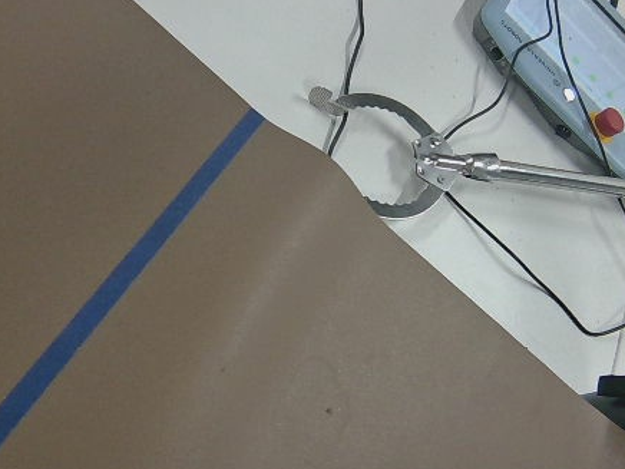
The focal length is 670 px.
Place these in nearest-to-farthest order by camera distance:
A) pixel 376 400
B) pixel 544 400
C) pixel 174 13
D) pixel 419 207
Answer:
1. pixel 376 400
2. pixel 544 400
3. pixel 174 13
4. pixel 419 207

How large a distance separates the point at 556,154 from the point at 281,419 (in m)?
0.498

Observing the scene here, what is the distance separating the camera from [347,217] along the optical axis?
1.250ft

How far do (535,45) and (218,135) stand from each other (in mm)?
462

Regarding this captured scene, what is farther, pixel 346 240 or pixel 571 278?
pixel 571 278

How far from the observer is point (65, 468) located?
265mm

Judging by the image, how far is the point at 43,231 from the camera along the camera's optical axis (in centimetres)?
29.3

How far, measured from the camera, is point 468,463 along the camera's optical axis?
1.200 feet

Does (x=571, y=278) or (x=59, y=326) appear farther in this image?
(x=571, y=278)

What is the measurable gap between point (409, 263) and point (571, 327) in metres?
0.295

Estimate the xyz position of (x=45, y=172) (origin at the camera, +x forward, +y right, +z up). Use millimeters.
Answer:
(303, -121, 28)

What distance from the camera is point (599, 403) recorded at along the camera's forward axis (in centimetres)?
50.0

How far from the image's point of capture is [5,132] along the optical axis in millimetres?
299

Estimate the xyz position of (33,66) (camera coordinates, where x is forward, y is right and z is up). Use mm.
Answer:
(317, -133, 80)

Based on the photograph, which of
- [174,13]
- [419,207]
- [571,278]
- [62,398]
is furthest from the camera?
[571,278]

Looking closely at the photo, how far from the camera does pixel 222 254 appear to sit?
0.334 meters

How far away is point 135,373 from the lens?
292mm

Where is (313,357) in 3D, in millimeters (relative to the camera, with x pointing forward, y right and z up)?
(339, 0, -63)

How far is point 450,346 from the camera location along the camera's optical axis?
1.273 ft

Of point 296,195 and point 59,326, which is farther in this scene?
point 296,195

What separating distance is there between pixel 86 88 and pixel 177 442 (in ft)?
0.571

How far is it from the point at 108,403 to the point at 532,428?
0.251 meters

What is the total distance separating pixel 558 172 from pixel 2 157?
498 millimetres
